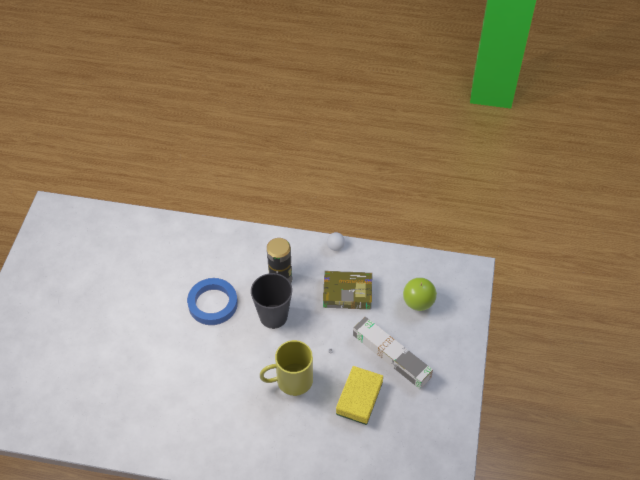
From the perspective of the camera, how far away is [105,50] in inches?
143.35

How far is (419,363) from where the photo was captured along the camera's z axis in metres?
1.980

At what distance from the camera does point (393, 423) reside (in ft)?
6.365

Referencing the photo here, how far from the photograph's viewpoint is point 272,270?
2076 mm

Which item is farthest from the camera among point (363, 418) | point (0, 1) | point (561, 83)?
point (0, 1)

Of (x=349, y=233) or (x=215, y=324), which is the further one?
(x=349, y=233)

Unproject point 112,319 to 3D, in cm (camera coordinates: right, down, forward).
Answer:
(-46.1, 17.7, 208.8)

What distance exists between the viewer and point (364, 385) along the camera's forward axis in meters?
1.956

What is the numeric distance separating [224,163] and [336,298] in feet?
4.386

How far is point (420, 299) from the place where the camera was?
80.65 inches

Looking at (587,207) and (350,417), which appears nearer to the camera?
(350,417)

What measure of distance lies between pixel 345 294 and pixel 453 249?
106.9cm

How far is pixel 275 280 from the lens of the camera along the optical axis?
2.043m

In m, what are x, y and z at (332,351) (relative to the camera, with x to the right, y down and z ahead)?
(0.027, 0.241, 2.033)

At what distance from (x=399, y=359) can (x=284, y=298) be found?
0.946 ft

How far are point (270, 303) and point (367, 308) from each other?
217mm

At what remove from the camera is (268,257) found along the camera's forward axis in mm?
2049

